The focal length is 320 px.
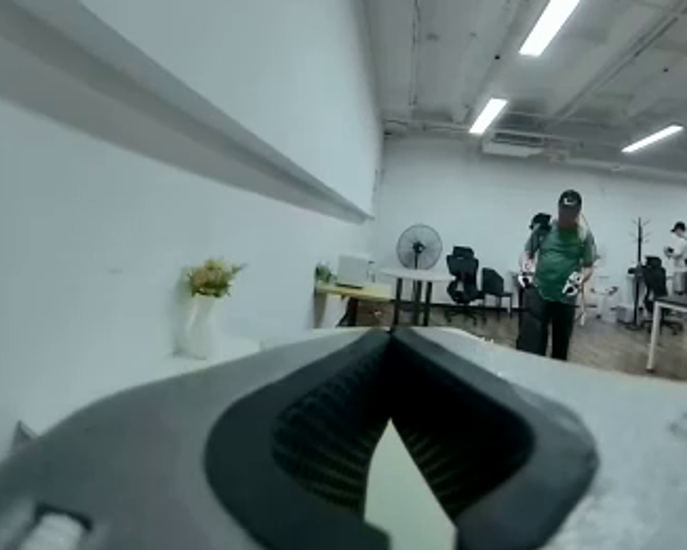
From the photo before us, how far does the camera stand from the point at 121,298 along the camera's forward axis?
76.1 centimetres

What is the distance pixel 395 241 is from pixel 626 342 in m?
3.728

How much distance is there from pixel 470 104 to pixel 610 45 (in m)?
2.070

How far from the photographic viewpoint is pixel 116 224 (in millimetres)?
698

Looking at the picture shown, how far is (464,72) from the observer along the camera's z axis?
3.053 m

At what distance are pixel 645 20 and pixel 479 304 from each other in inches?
182.96

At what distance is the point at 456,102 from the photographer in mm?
3843

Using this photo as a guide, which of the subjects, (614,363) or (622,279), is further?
(622,279)

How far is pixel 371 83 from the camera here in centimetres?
300.4

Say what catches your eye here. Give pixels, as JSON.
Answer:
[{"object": "board", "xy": [416, 527]}]

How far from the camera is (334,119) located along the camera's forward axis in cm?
177.6

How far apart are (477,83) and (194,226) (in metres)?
3.844

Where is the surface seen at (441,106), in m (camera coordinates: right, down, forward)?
(1.422, -2.434, 4.044)

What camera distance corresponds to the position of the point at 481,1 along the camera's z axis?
6.034 ft

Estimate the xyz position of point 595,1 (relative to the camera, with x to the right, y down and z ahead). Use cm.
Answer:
(216.9, -223.0, 152.5)

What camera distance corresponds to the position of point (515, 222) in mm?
4807

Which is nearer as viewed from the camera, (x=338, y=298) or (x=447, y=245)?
(x=338, y=298)

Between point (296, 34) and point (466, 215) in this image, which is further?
point (466, 215)
